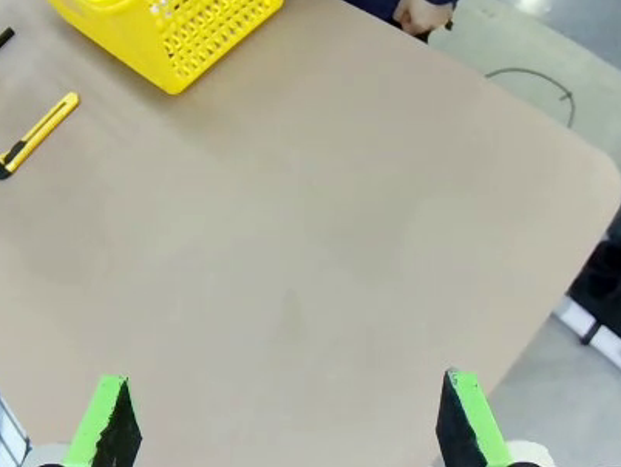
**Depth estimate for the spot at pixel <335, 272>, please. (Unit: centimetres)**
Approximately 51.0 cm

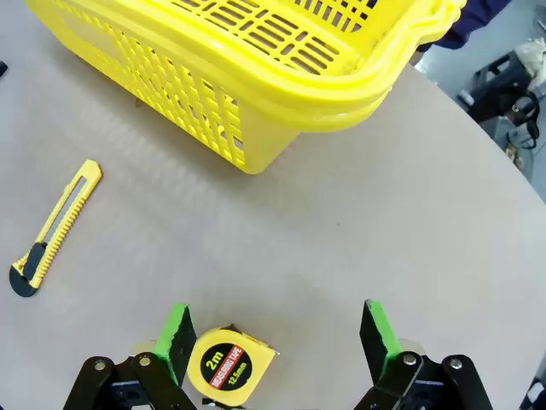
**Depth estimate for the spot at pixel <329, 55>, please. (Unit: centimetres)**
Approximately 29.5 cm

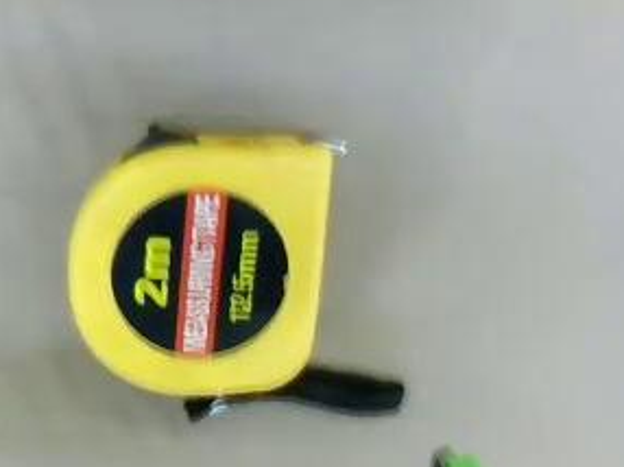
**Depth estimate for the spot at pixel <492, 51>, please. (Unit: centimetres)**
Approximately 19.3 cm

